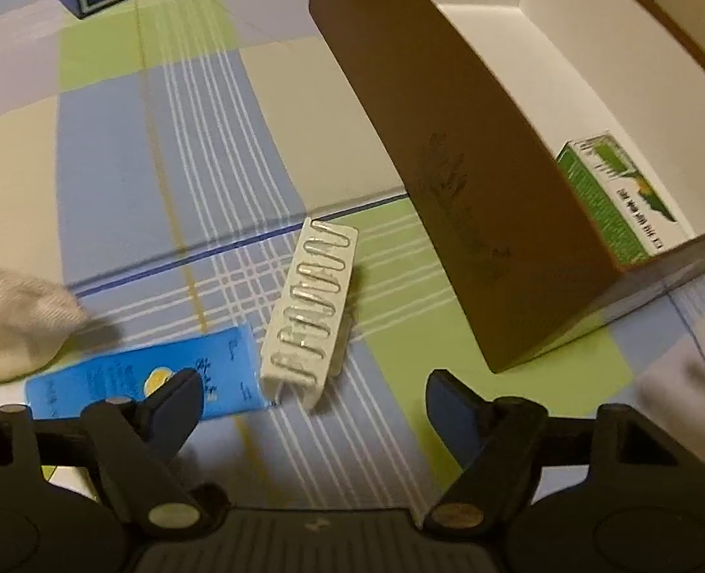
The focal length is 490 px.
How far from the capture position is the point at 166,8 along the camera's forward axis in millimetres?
357

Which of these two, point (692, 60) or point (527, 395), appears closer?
point (527, 395)

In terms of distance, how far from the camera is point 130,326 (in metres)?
0.23

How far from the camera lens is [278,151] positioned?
302mm

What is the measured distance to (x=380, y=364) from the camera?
0.819ft

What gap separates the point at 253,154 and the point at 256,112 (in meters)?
0.04

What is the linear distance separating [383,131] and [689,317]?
0.868ft

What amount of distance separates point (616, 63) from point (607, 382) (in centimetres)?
28.7

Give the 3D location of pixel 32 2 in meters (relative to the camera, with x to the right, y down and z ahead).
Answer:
(-0.314, -0.279, 0.342)

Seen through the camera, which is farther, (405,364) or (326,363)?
(405,364)

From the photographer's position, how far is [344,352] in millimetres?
250

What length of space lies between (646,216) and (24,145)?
435mm

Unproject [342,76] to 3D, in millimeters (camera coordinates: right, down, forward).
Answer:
(-6, -160, 346)

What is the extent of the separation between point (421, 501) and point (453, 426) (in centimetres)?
11.3

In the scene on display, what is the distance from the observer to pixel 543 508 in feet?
0.20

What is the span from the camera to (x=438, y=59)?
0.22 metres

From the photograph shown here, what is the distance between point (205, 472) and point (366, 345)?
10.4 centimetres

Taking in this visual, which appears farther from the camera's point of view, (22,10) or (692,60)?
(22,10)

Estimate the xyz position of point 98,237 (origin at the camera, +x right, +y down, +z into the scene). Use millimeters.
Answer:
(-146, -27, 253)

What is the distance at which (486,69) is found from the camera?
0.19 metres

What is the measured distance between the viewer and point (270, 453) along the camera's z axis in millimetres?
219

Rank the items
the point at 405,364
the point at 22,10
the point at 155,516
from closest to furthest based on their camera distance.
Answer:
the point at 155,516
the point at 405,364
the point at 22,10

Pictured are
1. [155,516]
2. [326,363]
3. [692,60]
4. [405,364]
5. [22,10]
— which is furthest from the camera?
[22,10]
